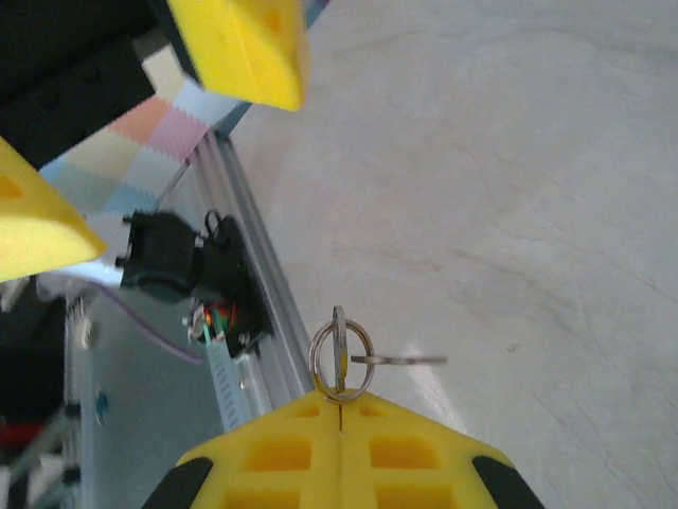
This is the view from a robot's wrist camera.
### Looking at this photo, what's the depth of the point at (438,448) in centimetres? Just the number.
6.6

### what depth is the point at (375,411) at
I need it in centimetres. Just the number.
8.0

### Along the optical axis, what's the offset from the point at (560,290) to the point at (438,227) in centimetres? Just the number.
7.8

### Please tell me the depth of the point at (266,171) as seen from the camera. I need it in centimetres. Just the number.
56.2

